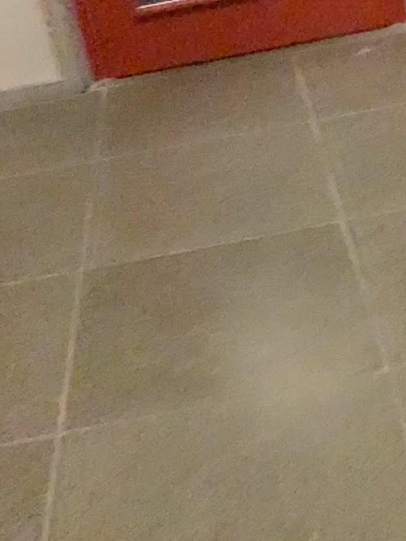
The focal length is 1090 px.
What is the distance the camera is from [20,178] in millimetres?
3446

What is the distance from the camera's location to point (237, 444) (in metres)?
2.12

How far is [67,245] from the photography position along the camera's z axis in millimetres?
2988

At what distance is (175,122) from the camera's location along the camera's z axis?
3.60 metres

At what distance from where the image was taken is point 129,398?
233cm

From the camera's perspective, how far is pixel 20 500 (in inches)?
83.3

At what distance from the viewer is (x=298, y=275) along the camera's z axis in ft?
8.57
